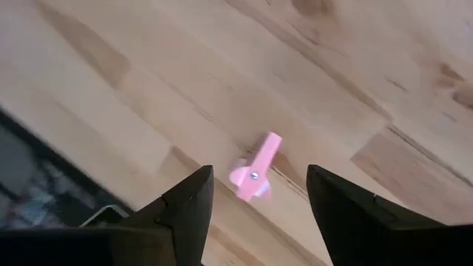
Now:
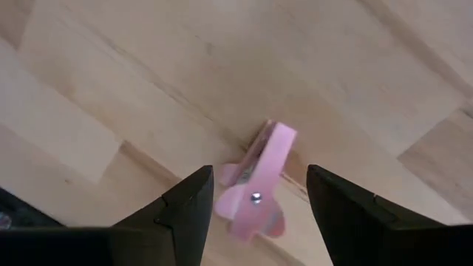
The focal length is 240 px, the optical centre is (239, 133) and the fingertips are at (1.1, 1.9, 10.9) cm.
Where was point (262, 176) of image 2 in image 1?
[259, 163]
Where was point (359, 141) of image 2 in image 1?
[323, 146]
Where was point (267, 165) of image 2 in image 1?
[262, 156]
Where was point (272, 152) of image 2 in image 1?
[265, 149]
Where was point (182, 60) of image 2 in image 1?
[212, 95]
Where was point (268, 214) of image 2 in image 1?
[261, 185]
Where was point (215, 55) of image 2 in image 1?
[232, 93]
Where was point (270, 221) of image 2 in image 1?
[262, 189]
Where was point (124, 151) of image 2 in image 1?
[173, 153]
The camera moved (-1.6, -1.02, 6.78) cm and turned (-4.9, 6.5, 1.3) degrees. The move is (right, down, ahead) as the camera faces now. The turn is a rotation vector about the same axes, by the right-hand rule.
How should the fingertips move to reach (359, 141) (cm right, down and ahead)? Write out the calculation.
Match in image 1: (323, 146)
Lens distortion: small
Corrected for the turn = (323, 146) rotated by (4.9, -6.5, -1.3) degrees = (293, 124)
Parallax in x = 293 - 359 = -66 px
Pixels from centre = 293 - 239 = 54 px
Depth = (focal length · move right - pixels from centre · move ahead) / parallax = (240 · (-1.6) - 54 · 6.78) / (-66) = (-384 - 366.12) / (-66) = -750.12 / (-66) = 11.4 cm
Right of the camera = (x - centre x) · depth / focal length = (359 - 239) · 11.4 / 240 = 5.7 cm
Down from the camera = (y - centre y) · depth / focal length = (141 - 133) · 11.4 / 240 = 0.4 cm
Offset = (right, down, depth) - fingertips = (5.7, 0.4, 11.4) - (1.1, 1.9, 10.9) = (4.6, -1.5, 0.5) cm
Between the fingers? maybe
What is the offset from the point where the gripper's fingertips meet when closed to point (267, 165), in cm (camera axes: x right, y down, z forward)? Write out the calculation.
Match in image 1: (262, 156)
Lens distortion: small
Corrected for the turn = (262, 156) rotated by (4.9, -6.5, -1.3) degrees = (235, 135)
Parallax in x = 235 - 267 = -32 px
Pixels from centre = 235 - 239 = -4 px
Depth = (focal length · move right - pixels from centre · move ahead) / parallax = (240 · (-1.6) - (-4) · 6.78) / (-32) = (-384 - (-27.12)) / (-32) = -356.88 / (-32) = 11.2 cm
Right of the camera = (x - centre x) · depth / focal length = (267 - 239) · 11.2 / 240 = 1.3 cm
Down from the camera = (y - centre y) · depth / focal length = (165 - 133) · 11.2 / 240 = 1.5 cm
Offset = (right, down, depth) - fingertips = (1.3, 1.5, 11.2) - (1.1, 1.9, 10.9) = (0.2, -0.4, 0.3) cm
Between the fingers? yes
